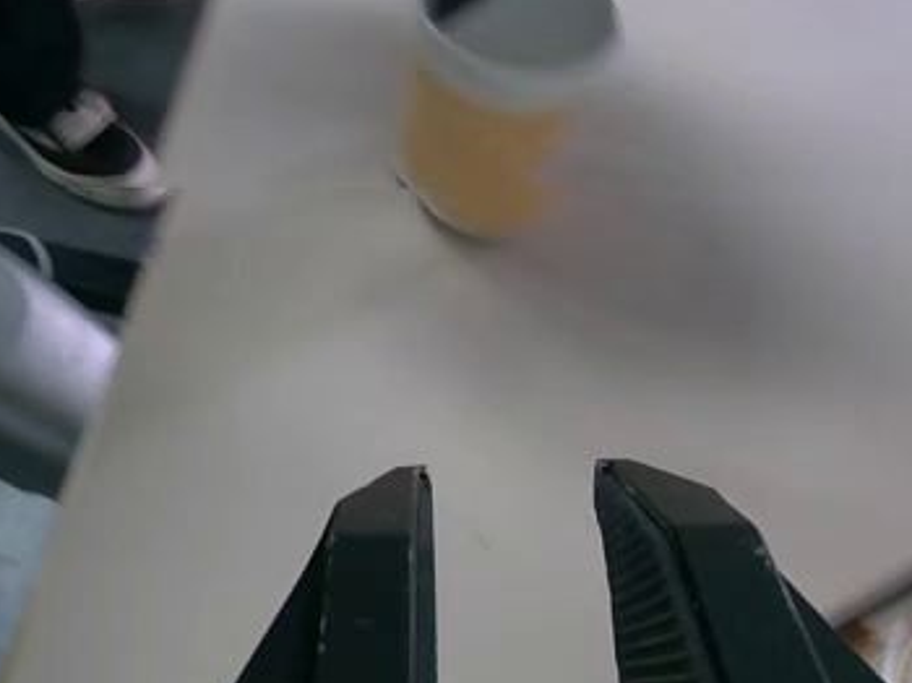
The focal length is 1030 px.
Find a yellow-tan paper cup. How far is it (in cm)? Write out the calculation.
Position in the image: (501, 74)
Edges: (420, 51), (572, 113)
Size in pixels = √((572 - 420)² + (113 - 51)²) = 164 px
Physical size ≈ 5.0 cm
Distance from the camera = focal length · physical size / size in pixels = 1030 · 5.0 / 164 = 31.4 cm
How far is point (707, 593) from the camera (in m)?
0.073
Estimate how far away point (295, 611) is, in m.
0.076
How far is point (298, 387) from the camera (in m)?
0.351
